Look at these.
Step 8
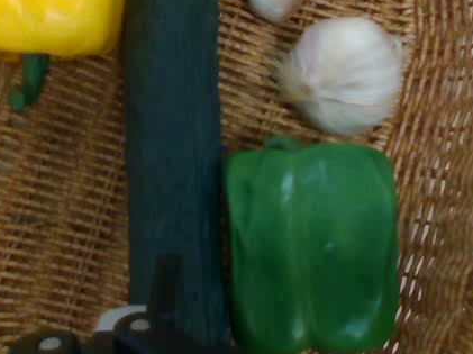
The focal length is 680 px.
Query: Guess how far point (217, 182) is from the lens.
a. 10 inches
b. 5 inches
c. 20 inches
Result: a
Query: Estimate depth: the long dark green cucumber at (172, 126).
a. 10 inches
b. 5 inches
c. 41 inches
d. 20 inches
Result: a
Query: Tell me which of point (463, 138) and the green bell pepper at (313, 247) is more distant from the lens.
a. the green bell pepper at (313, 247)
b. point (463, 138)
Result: b
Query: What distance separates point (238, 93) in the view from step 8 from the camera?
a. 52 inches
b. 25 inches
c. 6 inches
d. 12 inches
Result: d
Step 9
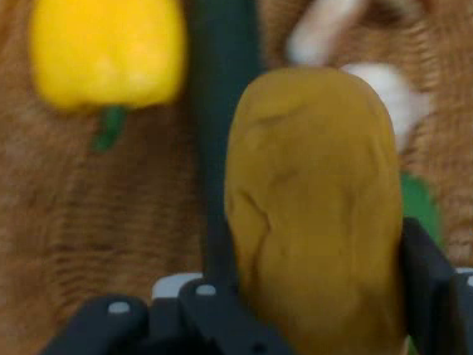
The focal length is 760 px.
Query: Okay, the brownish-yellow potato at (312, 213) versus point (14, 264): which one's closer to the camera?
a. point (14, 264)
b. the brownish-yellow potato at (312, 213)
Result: b
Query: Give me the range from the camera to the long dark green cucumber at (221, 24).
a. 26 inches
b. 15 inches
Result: b
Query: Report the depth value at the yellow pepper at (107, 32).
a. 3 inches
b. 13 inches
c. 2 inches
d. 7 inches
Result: b
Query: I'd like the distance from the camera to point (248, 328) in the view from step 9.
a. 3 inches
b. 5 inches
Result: b
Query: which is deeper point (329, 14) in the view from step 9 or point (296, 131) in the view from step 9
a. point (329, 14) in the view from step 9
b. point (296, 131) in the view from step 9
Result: a
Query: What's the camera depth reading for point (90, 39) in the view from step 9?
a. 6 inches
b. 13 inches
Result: b
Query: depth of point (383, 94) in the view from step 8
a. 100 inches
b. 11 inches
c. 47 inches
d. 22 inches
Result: b
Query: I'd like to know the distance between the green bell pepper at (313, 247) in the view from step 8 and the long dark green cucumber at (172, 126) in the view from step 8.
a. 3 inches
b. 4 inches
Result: a
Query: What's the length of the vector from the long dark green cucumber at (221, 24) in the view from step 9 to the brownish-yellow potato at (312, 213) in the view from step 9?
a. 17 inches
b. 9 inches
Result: b
